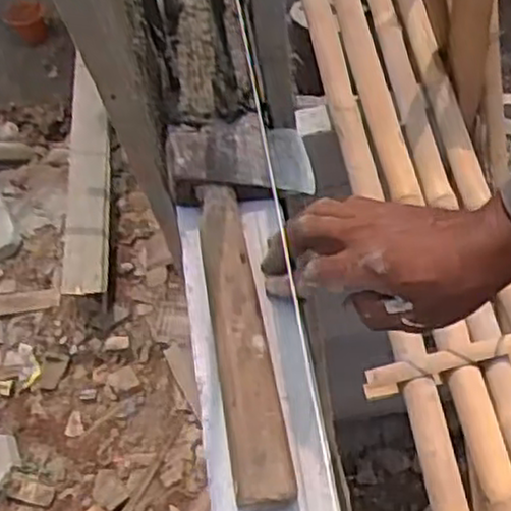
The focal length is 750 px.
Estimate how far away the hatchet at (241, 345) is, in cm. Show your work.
Edge pixels: (212, 120), (294, 498)
True size ≈ 25.3 cm
Apparent size = √((294 − 212)² + (498 − 120)²) = 387 px
Depth = focal length × true size ÷ apparent size = 750 × 25.3 ÷ 387 = 49.0 cm
